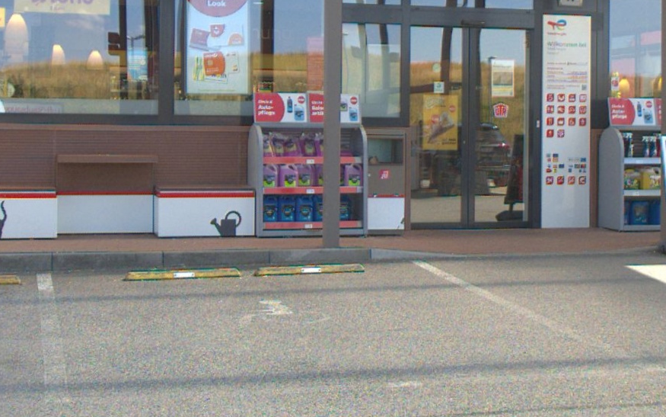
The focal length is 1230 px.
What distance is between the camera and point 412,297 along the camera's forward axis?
32.1 feet

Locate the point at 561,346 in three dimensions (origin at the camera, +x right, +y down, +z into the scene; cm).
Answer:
(147, 84, 797)

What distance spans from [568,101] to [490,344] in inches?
264

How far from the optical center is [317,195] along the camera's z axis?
13.1 meters

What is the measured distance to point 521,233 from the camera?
13.6m

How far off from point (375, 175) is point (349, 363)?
5860 mm

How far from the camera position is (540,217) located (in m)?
14.1

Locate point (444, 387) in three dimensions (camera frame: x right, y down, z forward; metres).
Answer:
(0.61, 0.94, 6.87)

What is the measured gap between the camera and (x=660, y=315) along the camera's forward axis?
29.8 feet

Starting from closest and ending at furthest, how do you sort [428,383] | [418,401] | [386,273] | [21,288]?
1. [418,401]
2. [428,383]
3. [21,288]
4. [386,273]

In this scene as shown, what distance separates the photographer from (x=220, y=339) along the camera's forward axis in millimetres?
8115

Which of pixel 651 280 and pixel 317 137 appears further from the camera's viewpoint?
pixel 317 137

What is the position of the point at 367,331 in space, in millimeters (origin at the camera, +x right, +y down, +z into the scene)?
(234, 794, 8413)

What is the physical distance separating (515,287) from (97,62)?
10823 millimetres

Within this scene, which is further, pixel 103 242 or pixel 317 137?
pixel 317 137

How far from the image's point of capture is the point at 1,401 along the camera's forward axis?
6477 millimetres

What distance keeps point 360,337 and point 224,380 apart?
1377 millimetres

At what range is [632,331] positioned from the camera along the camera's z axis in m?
8.49

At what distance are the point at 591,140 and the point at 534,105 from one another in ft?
2.68

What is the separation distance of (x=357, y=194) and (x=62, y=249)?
344cm

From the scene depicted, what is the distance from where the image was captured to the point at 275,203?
12.8 m

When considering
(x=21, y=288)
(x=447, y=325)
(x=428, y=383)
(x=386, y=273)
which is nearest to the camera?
(x=428, y=383)

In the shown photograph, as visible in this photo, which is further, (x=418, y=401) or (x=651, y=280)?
(x=651, y=280)
